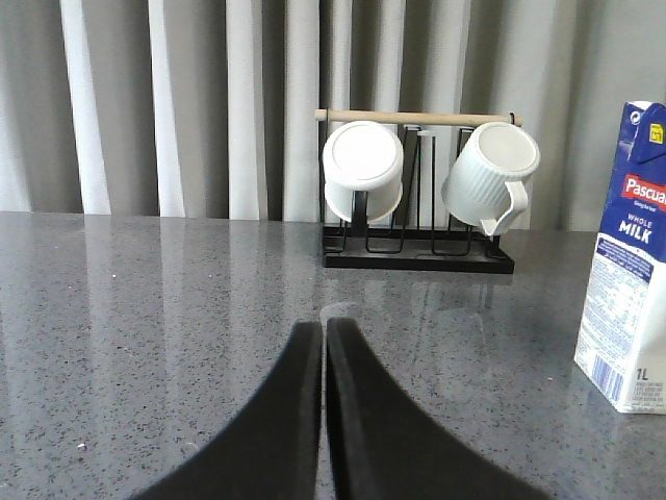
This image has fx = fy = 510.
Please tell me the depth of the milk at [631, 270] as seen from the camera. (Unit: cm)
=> Roughly 34 cm from the viewpoint.
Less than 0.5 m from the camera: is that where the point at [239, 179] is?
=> No
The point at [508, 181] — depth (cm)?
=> Looks like 52 cm.
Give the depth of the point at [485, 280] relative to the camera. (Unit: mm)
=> The point at [485, 280] sits about 565 mm away.
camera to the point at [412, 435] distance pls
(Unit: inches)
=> I'd estimate 3 in.
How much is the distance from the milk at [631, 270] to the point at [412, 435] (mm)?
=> About 328 mm apart.
